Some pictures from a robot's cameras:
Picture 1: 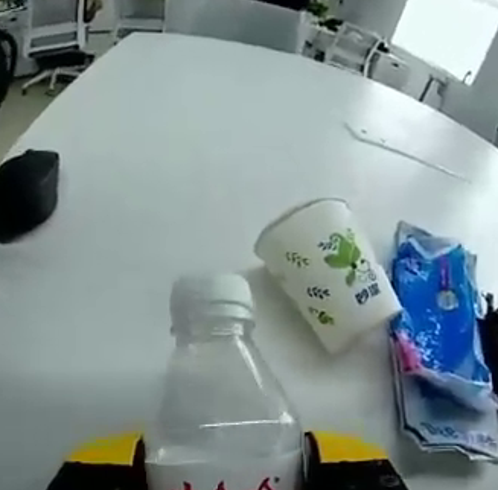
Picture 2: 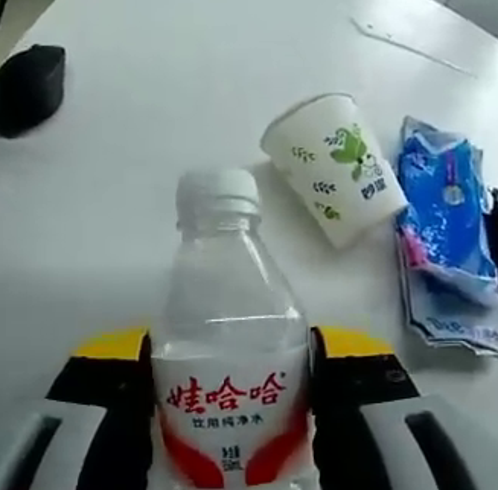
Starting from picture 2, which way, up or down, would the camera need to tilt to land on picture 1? up
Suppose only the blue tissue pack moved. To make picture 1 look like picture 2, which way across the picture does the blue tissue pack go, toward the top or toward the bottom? toward the top
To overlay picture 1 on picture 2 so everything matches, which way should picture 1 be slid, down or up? up
